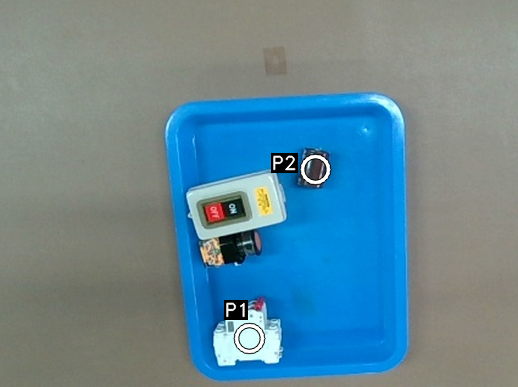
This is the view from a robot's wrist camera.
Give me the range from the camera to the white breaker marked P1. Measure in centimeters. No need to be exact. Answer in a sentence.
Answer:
From where the picture was taken, the white breaker marked P1 is about 56 centimeters away.
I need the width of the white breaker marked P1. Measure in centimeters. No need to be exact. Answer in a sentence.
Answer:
Edge to edge, the white breaker marked P1 spans 8 centimeters.
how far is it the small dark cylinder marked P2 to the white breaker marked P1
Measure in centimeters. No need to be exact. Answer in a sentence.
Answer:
The small dark cylinder marked P2 and the white breaker marked P1 are 21 centimeters apart.
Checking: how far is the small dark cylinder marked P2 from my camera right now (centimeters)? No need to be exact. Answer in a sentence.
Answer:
The camera sees the small dark cylinder marked P2 at a depth of 53 centimeters.
